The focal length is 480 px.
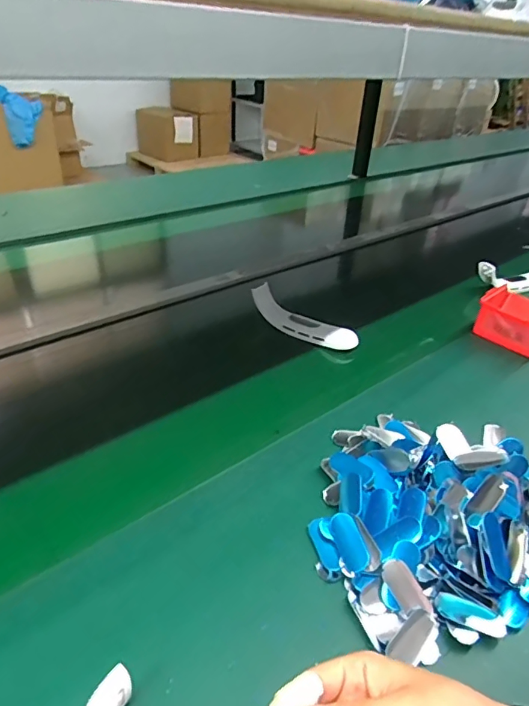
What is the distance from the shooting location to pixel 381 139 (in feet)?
8.194

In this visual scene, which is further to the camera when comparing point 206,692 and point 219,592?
point 219,592

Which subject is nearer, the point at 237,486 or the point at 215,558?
the point at 215,558

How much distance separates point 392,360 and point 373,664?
0.518 m

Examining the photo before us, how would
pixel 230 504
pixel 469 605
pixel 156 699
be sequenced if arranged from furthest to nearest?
1. pixel 230 504
2. pixel 469 605
3. pixel 156 699

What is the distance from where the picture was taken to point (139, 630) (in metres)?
0.408

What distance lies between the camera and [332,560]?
17.88 inches

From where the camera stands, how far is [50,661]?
38.5cm

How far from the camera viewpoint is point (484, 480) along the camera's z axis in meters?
0.471

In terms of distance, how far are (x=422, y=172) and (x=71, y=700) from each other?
8.767 feet

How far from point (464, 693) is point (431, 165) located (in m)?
2.645

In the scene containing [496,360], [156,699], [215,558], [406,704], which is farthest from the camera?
[496,360]

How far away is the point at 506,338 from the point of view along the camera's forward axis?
0.788 meters

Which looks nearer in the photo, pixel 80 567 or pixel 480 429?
pixel 80 567

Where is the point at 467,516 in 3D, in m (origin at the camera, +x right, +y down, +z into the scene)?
(0.202, 0.162, 0.470)

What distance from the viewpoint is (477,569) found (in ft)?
1.405

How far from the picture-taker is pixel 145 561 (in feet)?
1.507

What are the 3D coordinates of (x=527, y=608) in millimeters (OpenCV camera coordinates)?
(235, 229, 422)

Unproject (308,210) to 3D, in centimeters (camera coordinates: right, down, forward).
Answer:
(24.7, -79.3, 267.8)

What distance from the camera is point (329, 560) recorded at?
455 mm

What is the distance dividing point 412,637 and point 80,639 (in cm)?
27.9

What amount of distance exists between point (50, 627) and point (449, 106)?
281.9cm

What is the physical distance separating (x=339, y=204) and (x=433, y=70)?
1754 mm
